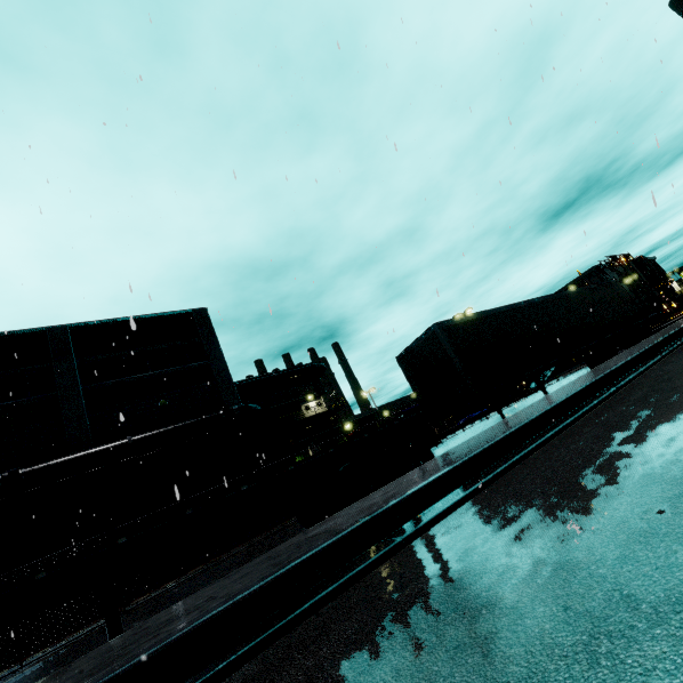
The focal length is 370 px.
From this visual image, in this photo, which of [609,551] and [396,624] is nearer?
[609,551]

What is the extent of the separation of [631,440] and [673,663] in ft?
8.05

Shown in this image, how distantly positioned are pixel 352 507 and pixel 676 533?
16.0ft

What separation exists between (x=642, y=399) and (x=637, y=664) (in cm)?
435

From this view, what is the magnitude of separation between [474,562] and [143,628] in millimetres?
3815

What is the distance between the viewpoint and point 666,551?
1.27 m

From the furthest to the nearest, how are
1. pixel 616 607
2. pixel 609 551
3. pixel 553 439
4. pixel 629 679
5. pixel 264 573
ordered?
pixel 553 439
pixel 264 573
pixel 609 551
pixel 616 607
pixel 629 679

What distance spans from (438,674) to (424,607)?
0.58 m

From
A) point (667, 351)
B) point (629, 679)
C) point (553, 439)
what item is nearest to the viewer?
point (629, 679)

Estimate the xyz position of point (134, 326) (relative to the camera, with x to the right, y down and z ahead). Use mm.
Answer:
(-1392, -104, 2479)

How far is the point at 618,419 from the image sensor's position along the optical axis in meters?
3.78

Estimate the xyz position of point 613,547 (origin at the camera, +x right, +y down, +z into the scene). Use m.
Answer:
(1.10, 0.83, 1.46)

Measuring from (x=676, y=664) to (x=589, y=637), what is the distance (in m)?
0.25

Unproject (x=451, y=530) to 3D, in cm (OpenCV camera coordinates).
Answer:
(86, 147, 286)

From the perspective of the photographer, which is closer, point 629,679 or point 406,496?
point 629,679

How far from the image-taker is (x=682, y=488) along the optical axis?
5.44ft

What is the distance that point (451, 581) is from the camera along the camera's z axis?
1924 mm

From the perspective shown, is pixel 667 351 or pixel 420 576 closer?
pixel 420 576

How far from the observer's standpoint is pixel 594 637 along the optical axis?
41.6 inches

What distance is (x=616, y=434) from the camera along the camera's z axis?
3224mm

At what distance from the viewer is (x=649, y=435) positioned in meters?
2.70

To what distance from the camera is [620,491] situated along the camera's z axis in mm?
1966

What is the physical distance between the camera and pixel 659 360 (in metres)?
7.23
